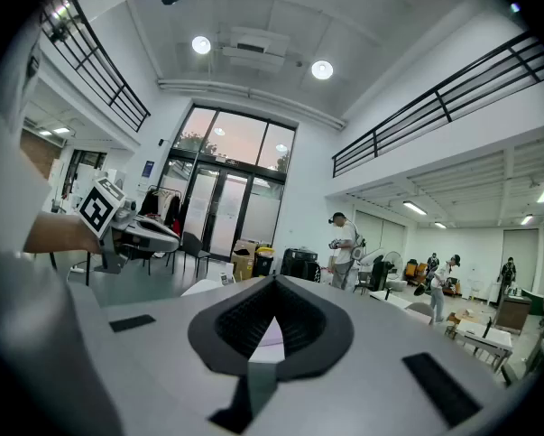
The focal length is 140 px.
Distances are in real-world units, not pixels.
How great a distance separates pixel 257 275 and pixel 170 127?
490.7cm

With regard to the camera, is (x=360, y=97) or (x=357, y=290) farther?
(x=357, y=290)

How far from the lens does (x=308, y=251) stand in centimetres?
280.6

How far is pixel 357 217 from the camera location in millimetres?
4182

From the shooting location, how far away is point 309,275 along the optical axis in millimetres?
797

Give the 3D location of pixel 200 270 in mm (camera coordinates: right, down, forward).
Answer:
(-1531, 1136, 2672)

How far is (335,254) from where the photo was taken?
12.562 ft

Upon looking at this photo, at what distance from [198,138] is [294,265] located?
450.9 centimetres

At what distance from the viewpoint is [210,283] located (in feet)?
2.764

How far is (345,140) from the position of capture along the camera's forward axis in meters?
3.518

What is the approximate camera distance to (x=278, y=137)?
13.094 feet

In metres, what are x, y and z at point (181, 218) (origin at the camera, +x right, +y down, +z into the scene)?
(-2.526, 0.048, 3.439)

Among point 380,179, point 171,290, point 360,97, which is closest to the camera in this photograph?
point 171,290

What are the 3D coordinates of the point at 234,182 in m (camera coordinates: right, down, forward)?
(-1.078, -0.991, 3.716)

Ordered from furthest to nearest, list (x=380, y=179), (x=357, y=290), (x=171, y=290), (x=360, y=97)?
(x=357, y=290), (x=360, y=97), (x=380, y=179), (x=171, y=290)

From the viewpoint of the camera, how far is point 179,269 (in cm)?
238.5

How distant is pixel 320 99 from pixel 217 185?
4.285m

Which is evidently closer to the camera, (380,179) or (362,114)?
(380,179)

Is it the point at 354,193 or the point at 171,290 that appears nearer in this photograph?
the point at 171,290

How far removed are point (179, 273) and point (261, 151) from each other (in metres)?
3.771

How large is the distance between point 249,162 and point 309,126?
2.329 m

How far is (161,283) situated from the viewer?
5.619 feet

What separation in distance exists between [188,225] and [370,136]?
5186 mm
